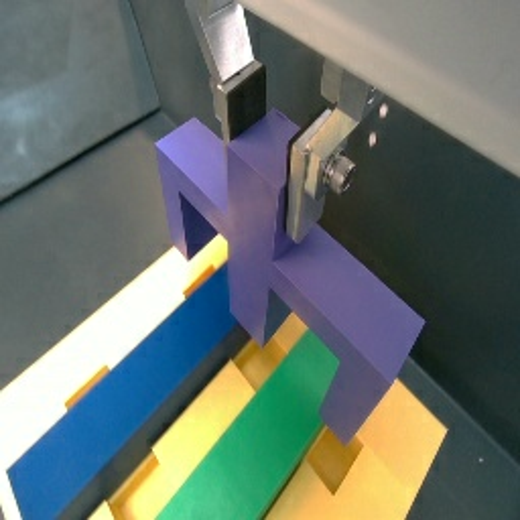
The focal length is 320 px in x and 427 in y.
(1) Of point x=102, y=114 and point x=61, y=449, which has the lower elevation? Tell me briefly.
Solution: The one that's lower is point x=102, y=114.
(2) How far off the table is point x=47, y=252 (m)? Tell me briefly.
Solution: Point x=47, y=252 is 0.000 m above the table.
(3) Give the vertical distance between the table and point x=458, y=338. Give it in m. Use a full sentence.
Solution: Relative to the table, the height of point x=458, y=338 is 0.039 m.
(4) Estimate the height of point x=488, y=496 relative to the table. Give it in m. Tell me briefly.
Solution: Measured up from the table, point x=488, y=496 is at 0.000 m.
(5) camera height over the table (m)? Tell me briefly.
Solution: The lens's height over the table is 0.271 m.
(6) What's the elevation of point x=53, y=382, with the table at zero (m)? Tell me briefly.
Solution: Point x=53, y=382 is 0.053 m above the table.
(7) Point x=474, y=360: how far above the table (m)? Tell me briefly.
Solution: Measured up from the table, point x=474, y=360 is at 0.035 m.
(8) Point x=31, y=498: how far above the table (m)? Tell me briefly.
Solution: Measured up from the table, point x=31, y=498 is at 0.080 m.
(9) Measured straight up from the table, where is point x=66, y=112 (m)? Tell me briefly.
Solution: Measured up from the table, point x=66, y=112 is at 0.034 m.
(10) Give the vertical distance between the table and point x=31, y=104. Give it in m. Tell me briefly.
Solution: Point x=31, y=104 is 0.049 m above the table.
